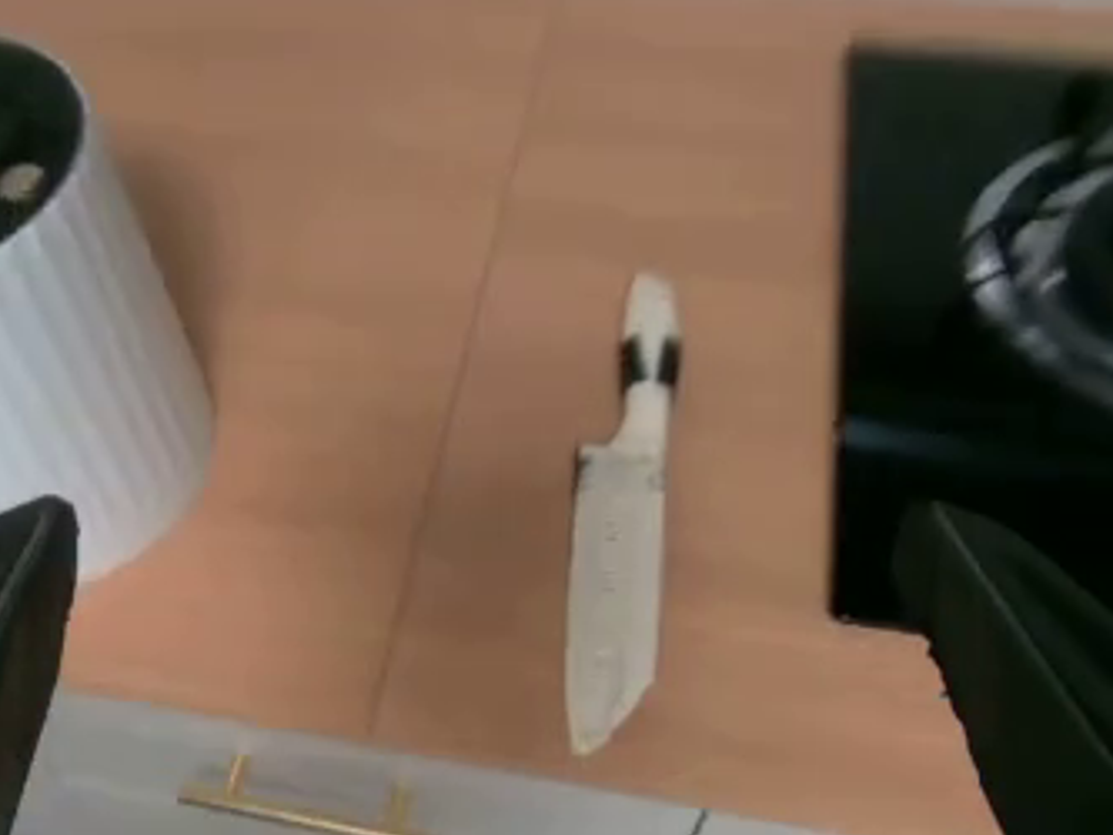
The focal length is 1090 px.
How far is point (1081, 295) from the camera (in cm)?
58.3
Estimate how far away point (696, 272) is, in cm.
61.5
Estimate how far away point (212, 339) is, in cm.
60.5
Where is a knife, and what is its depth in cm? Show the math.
Pixel: (613, 576)
Edge pixels: (576, 511), (660, 517)
Span in pixels = sqrt((660 - 576)^2 + (517 - 511)^2) = 84 px
Physical span ≈ 3.9 cm
Depth = focal length * physical span / span in pixels = 1090 * 3.9 / 84 = 50.6 cm
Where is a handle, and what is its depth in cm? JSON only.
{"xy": [222, 799], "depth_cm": 61.6}
